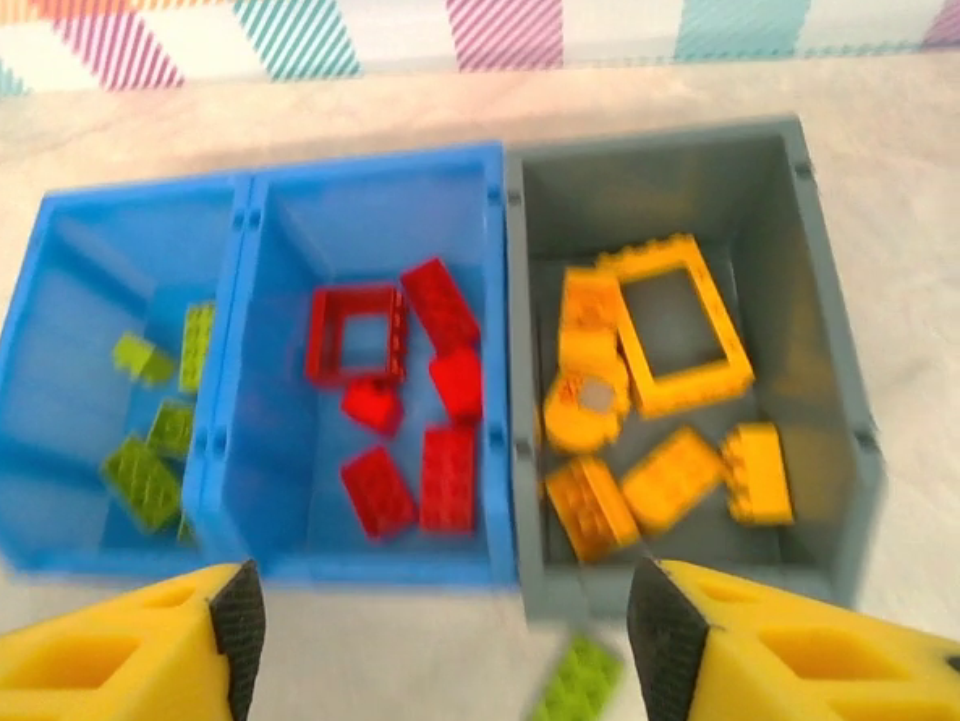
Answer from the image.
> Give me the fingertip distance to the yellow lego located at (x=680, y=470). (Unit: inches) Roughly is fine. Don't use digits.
twelve inches
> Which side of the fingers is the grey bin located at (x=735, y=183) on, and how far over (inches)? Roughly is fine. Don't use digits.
seven inches right
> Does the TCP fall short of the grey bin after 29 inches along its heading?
no
